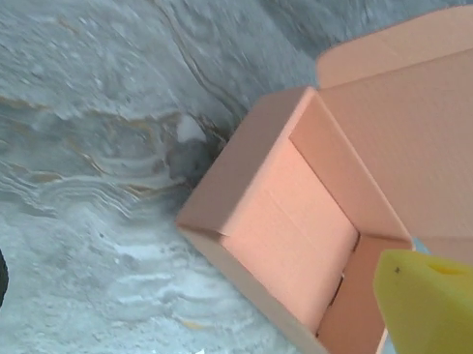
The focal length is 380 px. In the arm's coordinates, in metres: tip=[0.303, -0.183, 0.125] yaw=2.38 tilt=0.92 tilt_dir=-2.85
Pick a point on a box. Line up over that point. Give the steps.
Box: pixel (340, 171)
Where the gripper would land: (59, 261)
Gap right in the picture ~ 0.169 m
Gap up in the picture ~ 0.056 m
Picture right, in the arm's axes = (cos(yaw), sin(yaw)) = (cos(2.38), sin(2.38)) = (-0.724, 0.690)
Picture up, in the arm's axes = (-sin(yaw), cos(yaw)) = (-0.690, -0.724)
Move = gap right * picture right + gap up * picture up = 0.169 * (-0.724, 0.690) + 0.056 * (-0.690, -0.724) = (-0.161, 0.076) m
Goal = tip + move = (0.303, -0.183) + (-0.161, 0.076) = (0.142, -0.107) m
Distance to move = sqrt((-0.161)**2 + 0.076**2) = 0.178 m
Already lined up (within 0.02 m)? 0.178 >= 0.02, so no
